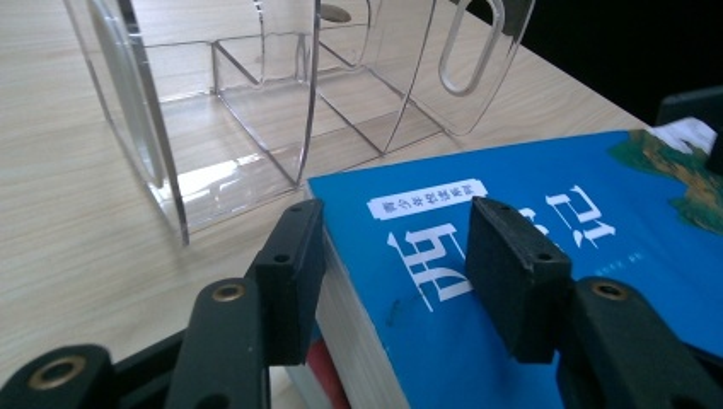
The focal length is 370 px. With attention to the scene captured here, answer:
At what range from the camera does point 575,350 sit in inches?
2.52

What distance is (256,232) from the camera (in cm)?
21.7

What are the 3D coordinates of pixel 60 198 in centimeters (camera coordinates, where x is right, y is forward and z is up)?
(-16.4, 20.0, 0.3)

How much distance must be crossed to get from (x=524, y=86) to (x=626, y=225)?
35.4 centimetres

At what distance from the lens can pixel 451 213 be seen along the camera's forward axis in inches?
4.66

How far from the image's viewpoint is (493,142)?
0.346m

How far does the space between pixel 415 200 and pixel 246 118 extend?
0.203 m

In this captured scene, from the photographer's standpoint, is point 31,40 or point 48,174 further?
point 31,40

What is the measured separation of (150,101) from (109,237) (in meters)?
0.110

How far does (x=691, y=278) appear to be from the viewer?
123 millimetres

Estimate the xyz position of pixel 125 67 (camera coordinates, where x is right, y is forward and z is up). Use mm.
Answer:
(-80, 124, 46)

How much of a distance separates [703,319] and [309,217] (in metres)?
0.117

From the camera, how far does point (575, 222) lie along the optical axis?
13.6cm

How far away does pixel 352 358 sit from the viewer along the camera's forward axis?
9.8 cm

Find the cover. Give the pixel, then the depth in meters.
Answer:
(597, 196), 0.155 meters

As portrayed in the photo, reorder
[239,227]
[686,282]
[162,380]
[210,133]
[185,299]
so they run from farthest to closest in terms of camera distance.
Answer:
1. [210,133]
2. [239,227]
3. [185,299]
4. [686,282]
5. [162,380]

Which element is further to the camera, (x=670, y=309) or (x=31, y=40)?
(x=31, y=40)

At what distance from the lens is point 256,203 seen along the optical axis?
9.06 inches
